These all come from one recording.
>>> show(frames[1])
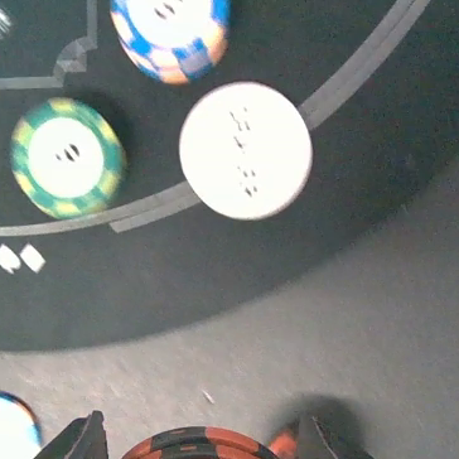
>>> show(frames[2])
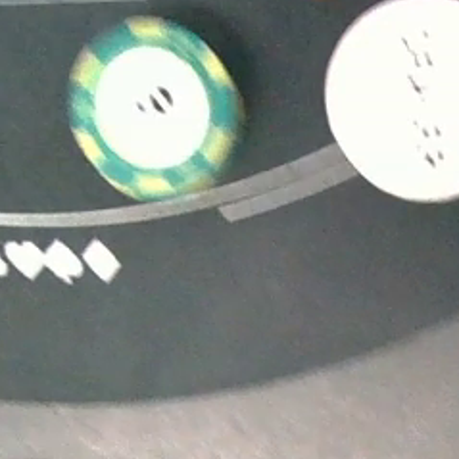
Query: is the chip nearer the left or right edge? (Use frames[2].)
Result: left
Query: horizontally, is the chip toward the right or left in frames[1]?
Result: left
